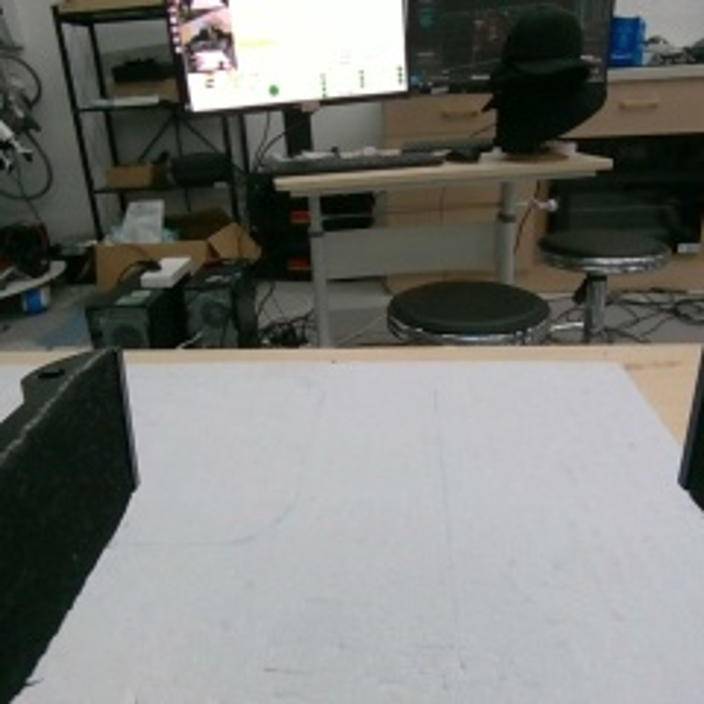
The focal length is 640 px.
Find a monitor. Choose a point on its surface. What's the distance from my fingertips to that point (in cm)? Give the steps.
Where the fingertips would meet: at (390, 388), depth ≈ 11.2 cm
Monitor: at (268, 54), depth ≈ 166.1 cm
Forward = object depth − fingertip depth = 166.1 − 11.2 = 154.9 cm
Right of the fingertips ≈ -19.5 cm
Down from the fingertips ≈ -78.2 cm
Distance = √(forward² + right² + down²) = √(154.9² + (-19.5)² + (-78.2)²) = 174.6 cm
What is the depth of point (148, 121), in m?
3.233
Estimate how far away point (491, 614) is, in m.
0.236
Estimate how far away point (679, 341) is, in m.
2.131
